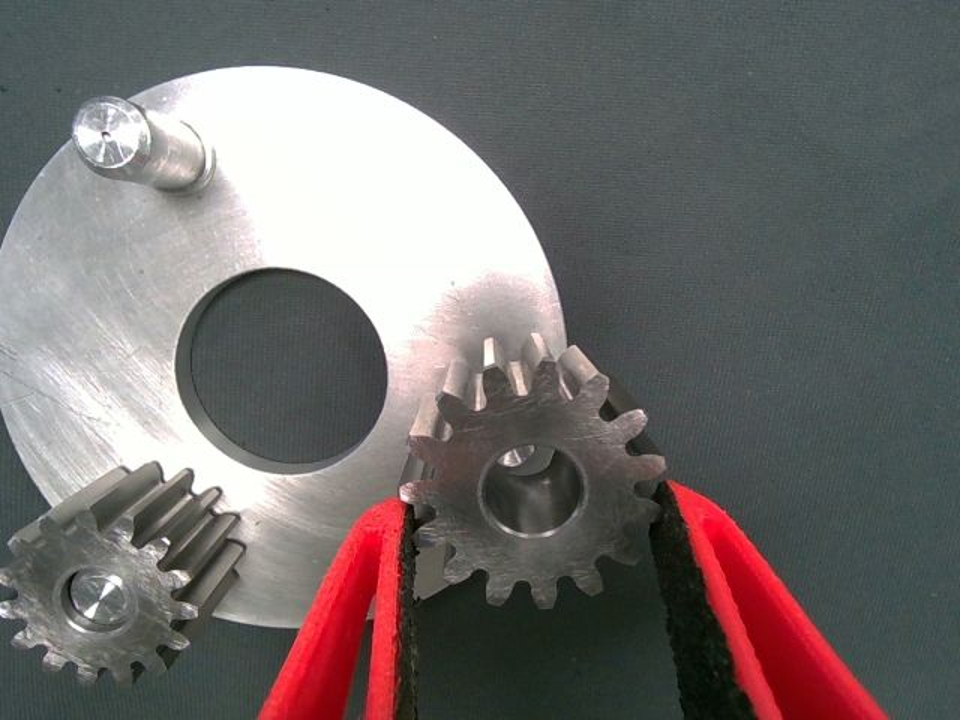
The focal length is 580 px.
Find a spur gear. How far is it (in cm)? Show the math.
Pixel: (564, 465)
Edge pixels: (447, 562), (616, 388)
Apparent size = sqrt((616 - 447)**2 + (562 - 388)**2) = 243 px
True size ~ 3.8 cm
Distance = focal length * true size / apparent size = 580 * 3.8 / 243 = 9.1 cm
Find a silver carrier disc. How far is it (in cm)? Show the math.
Pixel: (338, 186)
Edge pixels: (93, 476), (432, 122)
Apparent size = sqrt((432 - 93)**2 + (476 - 122)**2) = 490 px
True size ~ 11.6 cm
Distance = focal length * true size / apparent size = 580 * 11.6 / 490 = 13.7 cm
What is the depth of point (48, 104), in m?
0.13
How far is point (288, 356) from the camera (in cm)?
14.1
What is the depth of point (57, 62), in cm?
12.8
